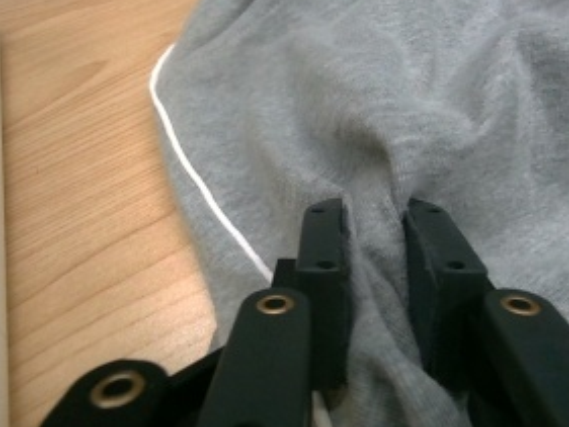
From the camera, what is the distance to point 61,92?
20.3cm

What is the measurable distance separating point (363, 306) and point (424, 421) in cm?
2.5

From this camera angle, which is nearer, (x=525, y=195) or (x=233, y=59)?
(x=525, y=195)

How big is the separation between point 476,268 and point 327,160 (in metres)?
0.070

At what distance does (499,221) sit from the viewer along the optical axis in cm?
12.5

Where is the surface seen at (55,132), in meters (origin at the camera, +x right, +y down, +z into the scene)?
(-0.093, -0.033, 0.189)

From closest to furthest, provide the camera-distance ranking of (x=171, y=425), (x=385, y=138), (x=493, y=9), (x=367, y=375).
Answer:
(x=171, y=425)
(x=367, y=375)
(x=385, y=138)
(x=493, y=9)

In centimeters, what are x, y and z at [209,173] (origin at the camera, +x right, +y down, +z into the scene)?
(-2.6, -1.4, 15.7)

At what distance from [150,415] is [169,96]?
0.149m

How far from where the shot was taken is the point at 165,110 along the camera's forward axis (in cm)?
18.0

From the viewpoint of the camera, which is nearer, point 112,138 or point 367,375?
point 367,375

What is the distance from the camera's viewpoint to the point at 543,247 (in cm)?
12.0

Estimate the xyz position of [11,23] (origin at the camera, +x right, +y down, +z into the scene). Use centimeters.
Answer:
(-13.8, -9.7, 23.6)

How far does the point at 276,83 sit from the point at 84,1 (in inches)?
5.47

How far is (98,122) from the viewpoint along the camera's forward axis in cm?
19.0

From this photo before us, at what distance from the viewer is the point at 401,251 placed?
9.5 centimetres

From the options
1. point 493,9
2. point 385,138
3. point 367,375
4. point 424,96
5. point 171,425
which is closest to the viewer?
point 171,425

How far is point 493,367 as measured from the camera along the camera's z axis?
0.209 ft

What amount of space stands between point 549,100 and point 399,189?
0.074m

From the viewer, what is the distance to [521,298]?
0.069 metres

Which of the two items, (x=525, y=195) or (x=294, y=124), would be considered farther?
(x=294, y=124)

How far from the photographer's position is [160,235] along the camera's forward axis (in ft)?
0.510

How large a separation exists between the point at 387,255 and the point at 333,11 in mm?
123
